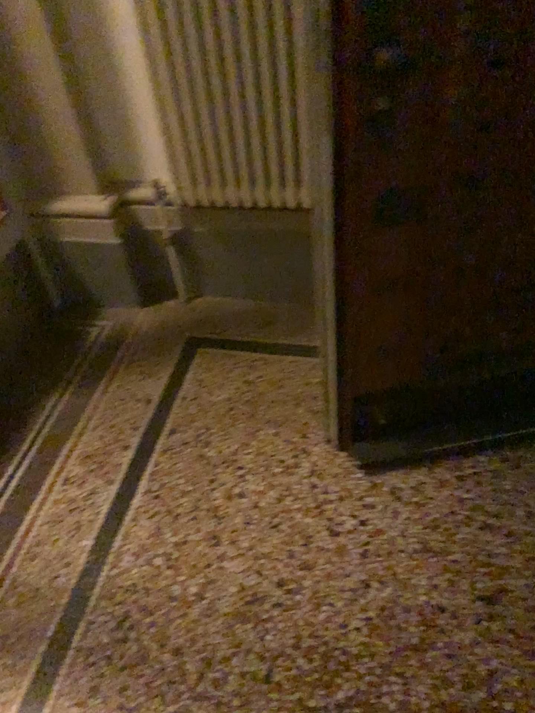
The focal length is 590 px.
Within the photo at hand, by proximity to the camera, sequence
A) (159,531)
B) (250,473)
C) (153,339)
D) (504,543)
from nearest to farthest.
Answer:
1. (504,543)
2. (159,531)
3. (250,473)
4. (153,339)

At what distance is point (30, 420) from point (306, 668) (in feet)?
3.62

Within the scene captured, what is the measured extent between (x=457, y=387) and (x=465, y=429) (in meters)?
0.17

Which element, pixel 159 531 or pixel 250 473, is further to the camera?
pixel 250 473

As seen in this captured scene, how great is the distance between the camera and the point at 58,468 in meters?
1.69

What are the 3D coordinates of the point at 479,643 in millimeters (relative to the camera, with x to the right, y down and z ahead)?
(456, 631, 1269)

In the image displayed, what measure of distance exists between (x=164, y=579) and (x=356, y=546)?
473 millimetres

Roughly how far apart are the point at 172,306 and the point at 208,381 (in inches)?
16.9

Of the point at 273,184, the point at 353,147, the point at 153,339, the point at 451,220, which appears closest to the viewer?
the point at 353,147

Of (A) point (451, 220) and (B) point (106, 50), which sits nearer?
(A) point (451, 220)

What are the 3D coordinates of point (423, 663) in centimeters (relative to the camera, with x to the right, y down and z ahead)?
(33, 66, 125)

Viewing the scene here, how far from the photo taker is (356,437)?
1563mm

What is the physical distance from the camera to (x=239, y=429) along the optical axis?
5.77 ft

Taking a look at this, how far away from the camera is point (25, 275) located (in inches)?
81.2

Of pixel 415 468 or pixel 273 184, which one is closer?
pixel 415 468

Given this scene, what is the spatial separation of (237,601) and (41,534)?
21.7 inches

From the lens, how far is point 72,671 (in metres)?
1.29

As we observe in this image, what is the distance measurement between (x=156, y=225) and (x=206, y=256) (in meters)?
0.20

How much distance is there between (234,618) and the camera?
1344mm

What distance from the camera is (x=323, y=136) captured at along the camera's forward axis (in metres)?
1.02

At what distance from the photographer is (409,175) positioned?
3.46 feet

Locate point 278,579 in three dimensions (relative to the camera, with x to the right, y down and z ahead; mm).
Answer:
(29, 546, 1404)

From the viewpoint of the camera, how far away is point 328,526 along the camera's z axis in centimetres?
150
